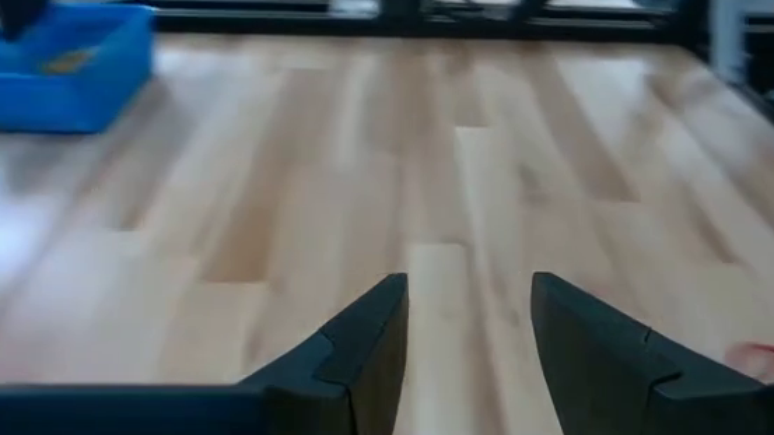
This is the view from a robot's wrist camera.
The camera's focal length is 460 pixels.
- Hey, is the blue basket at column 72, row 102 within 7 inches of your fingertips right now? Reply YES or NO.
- NO
